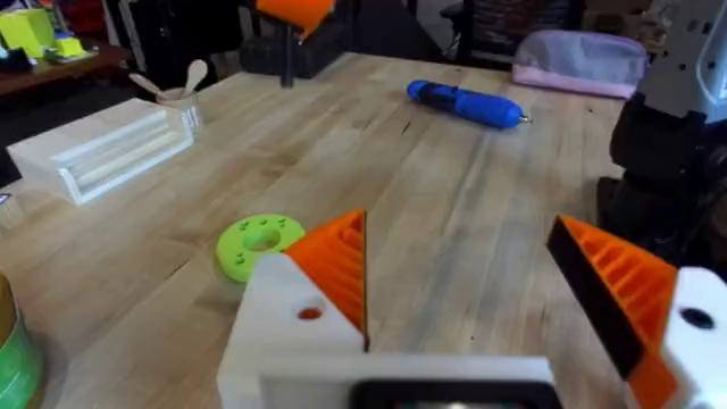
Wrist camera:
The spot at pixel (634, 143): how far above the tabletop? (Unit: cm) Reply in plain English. Measured up from the tabletop, the spot at pixel (634, 143) is at 11.5 cm.
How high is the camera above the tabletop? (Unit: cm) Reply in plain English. The camera is 29.0 cm above the tabletop.
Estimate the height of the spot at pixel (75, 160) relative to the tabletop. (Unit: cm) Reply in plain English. Measured up from the tabletop, the spot at pixel (75, 160) is at 4.5 cm.
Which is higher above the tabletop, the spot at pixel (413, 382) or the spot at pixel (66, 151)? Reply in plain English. Of the spot at pixel (413, 382) and the spot at pixel (66, 151), the spot at pixel (413, 382) is higher.
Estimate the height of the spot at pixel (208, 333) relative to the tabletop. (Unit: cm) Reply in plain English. Relative to the tabletop, the height of the spot at pixel (208, 333) is 0.0 cm.
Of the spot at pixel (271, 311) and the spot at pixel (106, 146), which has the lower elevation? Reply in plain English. Of the spot at pixel (271, 311) and the spot at pixel (106, 146), the spot at pixel (106, 146) is lower.
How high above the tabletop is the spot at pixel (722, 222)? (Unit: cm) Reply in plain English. The spot at pixel (722, 222) is 6.7 cm above the tabletop.
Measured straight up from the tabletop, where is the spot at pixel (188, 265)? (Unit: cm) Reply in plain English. Measured up from the tabletop, the spot at pixel (188, 265) is at 0.0 cm.
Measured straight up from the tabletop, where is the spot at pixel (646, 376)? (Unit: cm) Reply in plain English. The spot at pixel (646, 376) is 21.0 cm above the tabletop.
